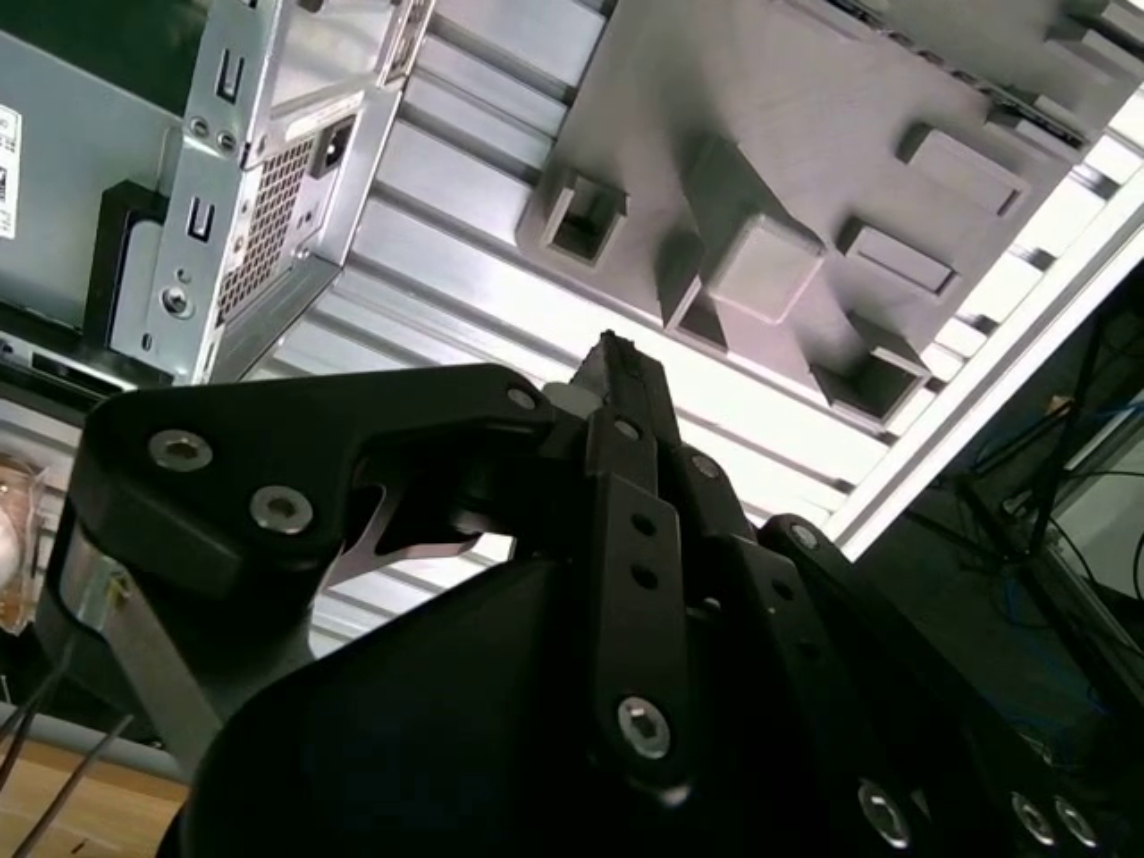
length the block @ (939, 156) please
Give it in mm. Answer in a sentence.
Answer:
Along its longest axis, the block @ (939, 156) measures 60 millimeters.
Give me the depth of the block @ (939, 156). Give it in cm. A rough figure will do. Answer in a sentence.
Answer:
The depth of the block @ (939, 156) is 31 centimeters.
